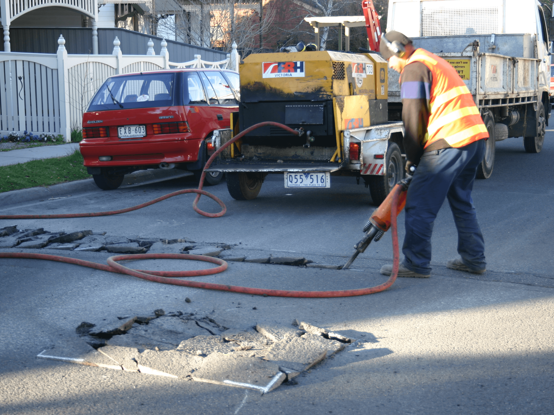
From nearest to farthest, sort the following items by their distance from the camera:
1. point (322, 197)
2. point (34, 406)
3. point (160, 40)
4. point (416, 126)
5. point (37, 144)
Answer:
point (34, 406) < point (416, 126) < point (322, 197) < point (37, 144) < point (160, 40)

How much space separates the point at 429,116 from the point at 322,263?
4.87ft

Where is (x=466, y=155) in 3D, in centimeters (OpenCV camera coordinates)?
(140, -38, 483)

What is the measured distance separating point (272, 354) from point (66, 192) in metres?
6.65

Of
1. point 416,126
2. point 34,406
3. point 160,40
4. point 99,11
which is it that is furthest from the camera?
point 99,11

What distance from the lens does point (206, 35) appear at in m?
28.2

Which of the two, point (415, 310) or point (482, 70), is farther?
point (482, 70)

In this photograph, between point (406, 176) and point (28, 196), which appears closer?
point (406, 176)

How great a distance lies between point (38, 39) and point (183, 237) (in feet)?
56.8

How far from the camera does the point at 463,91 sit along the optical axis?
4819 millimetres

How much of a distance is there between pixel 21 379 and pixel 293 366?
1.36 metres

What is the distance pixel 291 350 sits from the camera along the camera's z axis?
11.5ft

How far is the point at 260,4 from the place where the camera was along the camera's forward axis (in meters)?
29.8

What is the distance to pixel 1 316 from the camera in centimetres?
421

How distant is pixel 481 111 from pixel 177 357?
293 inches

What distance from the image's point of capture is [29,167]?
9966 millimetres

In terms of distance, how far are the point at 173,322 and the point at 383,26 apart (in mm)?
41172

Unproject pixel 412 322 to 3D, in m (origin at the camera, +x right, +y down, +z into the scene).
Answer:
(0.85, 0.72, 4.06)

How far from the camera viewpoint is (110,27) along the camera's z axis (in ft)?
72.5

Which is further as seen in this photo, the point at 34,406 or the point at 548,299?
the point at 548,299

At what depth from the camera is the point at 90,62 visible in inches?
552

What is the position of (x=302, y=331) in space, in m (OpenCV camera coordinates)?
(0.15, 0.73, 3.85)

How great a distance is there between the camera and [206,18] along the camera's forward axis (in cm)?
2738
